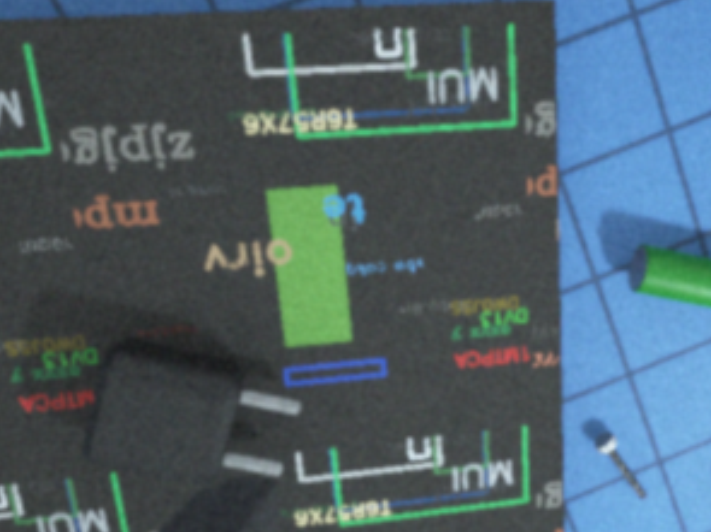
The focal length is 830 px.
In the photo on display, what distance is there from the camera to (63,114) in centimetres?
21.6

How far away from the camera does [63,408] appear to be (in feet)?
0.789

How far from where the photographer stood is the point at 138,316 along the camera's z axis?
232 millimetres

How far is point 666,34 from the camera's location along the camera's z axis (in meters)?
0.215

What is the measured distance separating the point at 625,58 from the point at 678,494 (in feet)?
0.467

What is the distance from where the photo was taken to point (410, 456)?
245 millimetres

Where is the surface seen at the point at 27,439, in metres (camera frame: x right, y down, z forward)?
(-0.085, 0.046, 0.243)

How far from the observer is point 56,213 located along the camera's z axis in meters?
0.224

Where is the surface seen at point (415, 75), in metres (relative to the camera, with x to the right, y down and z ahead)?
(0.016, -0.049, 0.211)

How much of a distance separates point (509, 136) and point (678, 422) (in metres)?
0.110

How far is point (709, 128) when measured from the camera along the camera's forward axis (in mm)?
222

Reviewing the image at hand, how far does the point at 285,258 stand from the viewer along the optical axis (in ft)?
0.744
